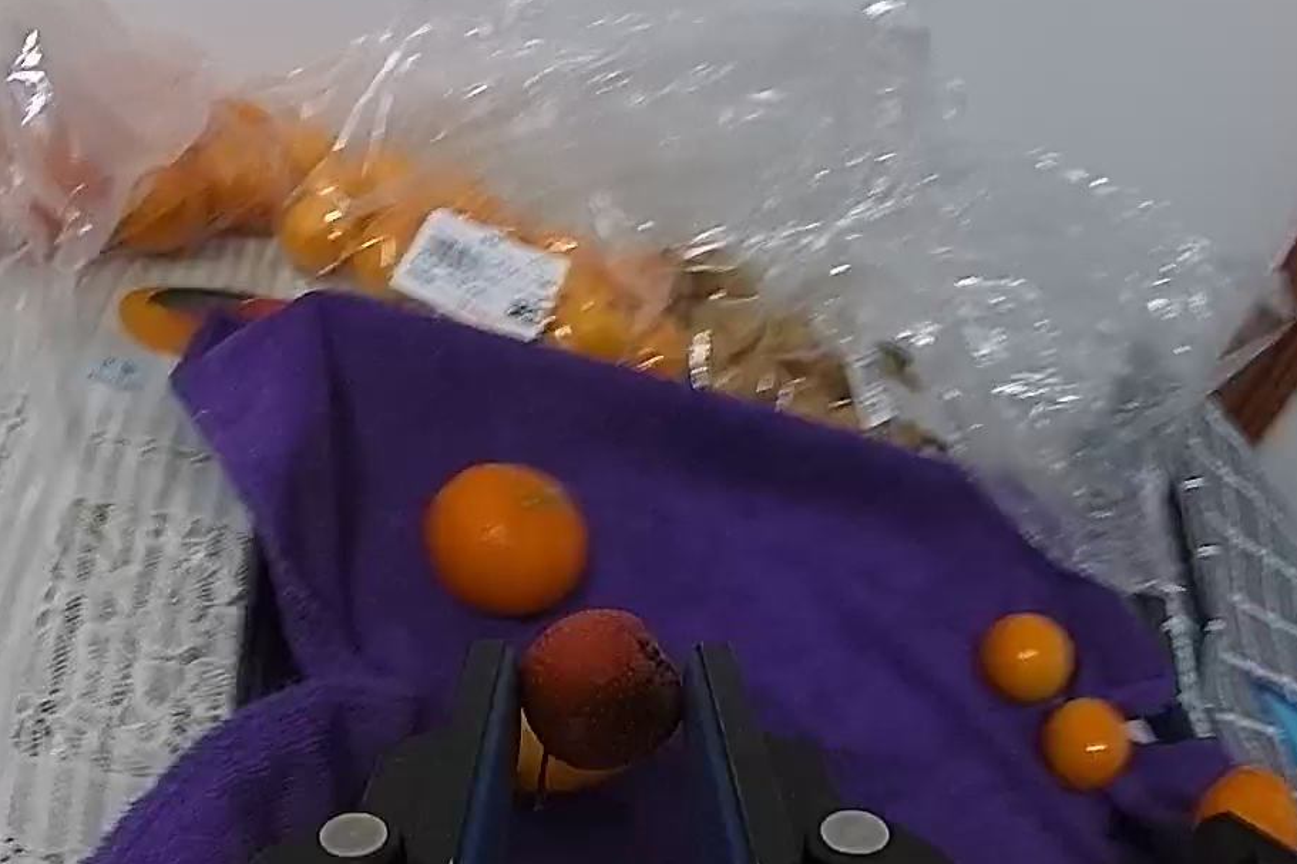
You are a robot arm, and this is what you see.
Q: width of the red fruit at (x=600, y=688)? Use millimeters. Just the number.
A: 21
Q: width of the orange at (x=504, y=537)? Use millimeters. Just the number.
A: 41
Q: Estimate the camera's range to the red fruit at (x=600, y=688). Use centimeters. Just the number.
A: 11.1
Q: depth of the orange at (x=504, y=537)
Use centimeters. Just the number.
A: 21.2
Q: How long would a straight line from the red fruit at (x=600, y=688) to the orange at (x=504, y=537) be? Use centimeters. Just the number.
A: 10.4
